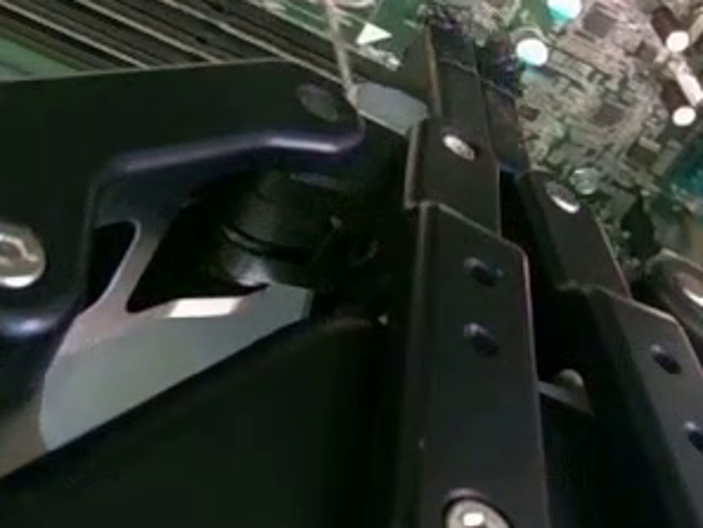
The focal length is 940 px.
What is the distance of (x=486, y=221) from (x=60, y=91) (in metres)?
0.05

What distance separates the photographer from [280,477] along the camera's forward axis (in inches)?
2.81

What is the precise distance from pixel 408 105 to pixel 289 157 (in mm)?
34

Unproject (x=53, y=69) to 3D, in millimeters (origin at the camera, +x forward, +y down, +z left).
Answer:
(244, -51, 78)

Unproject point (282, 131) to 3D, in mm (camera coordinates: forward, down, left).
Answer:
(103, -15, 8)

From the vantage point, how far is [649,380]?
3.51 inches

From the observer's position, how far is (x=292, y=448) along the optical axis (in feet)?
0.24

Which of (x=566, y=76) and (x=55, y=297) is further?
(x=566, y=76)

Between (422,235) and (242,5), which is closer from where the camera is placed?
(422,235)

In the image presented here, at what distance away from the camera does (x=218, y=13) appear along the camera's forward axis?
0.23 meters

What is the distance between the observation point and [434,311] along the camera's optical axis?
84mm

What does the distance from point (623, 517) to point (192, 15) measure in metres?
0.18

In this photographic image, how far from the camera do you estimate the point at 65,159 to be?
84 mm

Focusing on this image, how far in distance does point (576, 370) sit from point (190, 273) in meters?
0.04

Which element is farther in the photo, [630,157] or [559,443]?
[630,157]

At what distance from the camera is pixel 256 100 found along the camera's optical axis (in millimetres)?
106

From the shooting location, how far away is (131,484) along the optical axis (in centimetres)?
6.5

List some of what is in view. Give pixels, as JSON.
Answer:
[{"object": "thin wire locking lever", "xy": [342, 41]}]
